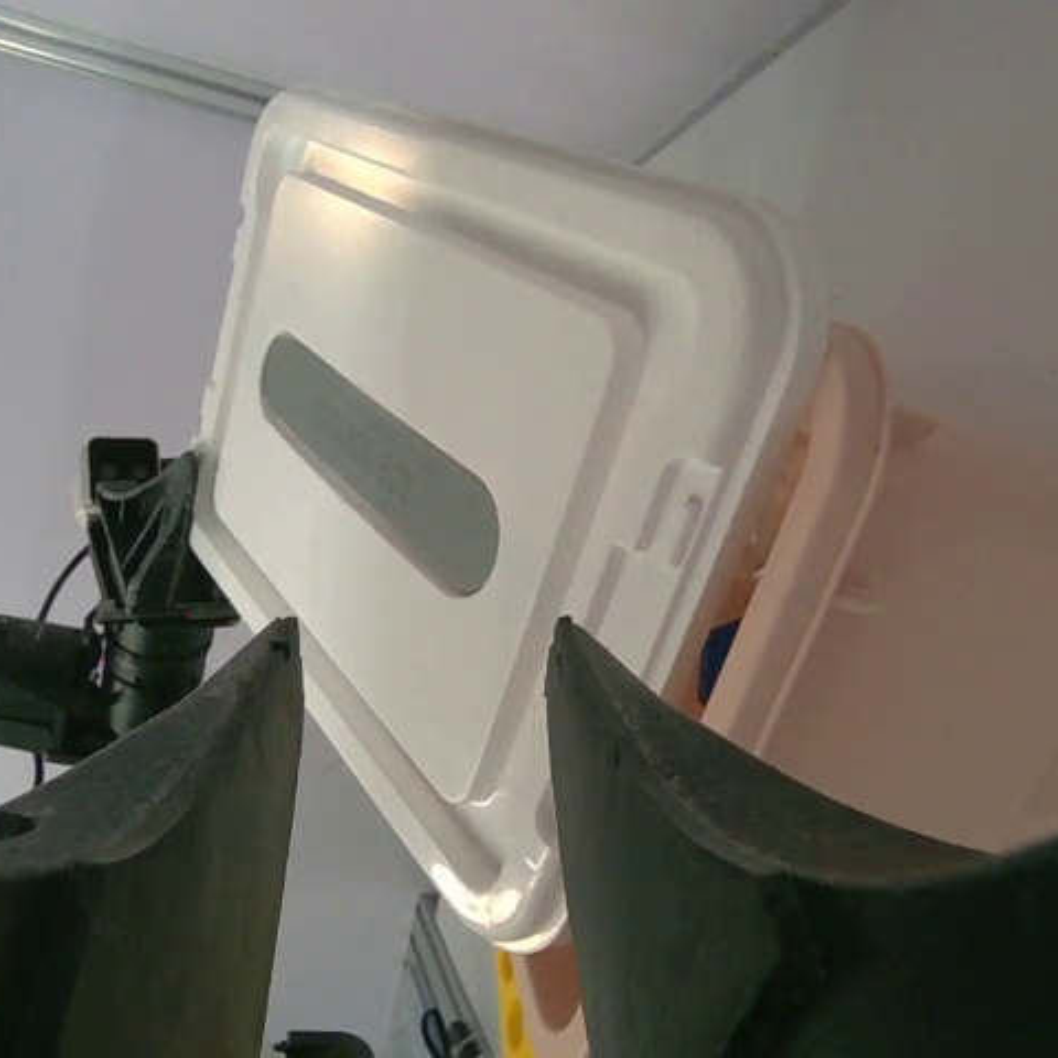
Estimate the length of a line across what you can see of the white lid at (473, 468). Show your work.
Physical size ≈ 20.9 cm
Edges: (376, 800), (565, 155)
Apparent size = √((565 - 376)² + (800 - 155)²) = 672 px
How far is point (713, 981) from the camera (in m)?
0.063
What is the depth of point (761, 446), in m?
0.199
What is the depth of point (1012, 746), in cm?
24.1
